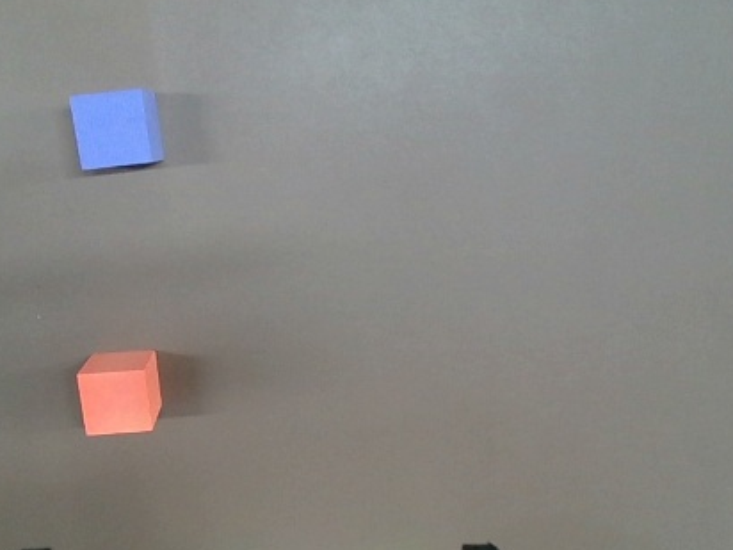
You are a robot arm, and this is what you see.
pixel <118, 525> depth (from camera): 694 millimetres
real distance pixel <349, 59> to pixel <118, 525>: 522 millimetres
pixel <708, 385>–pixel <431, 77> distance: 421 millimetres
